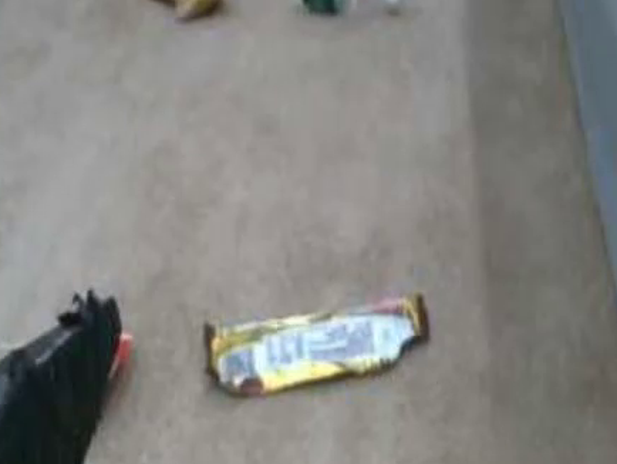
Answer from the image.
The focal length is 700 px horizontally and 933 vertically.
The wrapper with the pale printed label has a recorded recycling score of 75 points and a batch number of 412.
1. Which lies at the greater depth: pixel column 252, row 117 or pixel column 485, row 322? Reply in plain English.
The farther one is pixel column 252, row 117.
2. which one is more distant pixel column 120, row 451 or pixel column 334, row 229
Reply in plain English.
Pixel column 334, row 229, by depth.
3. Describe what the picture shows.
It is a blurry view down at a greyish-beige floor with a wrapper lying on it, a crinkled black item at the lower left, and a few partly visible things along the top edge.
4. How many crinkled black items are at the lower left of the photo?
There is one crinkled black item at the lower left.
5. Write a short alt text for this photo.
A yellow wrapper with a pale printed label lies on a beige floor near something black and crinkled.
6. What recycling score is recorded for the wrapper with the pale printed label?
Its recorded recycling score is 75 points.
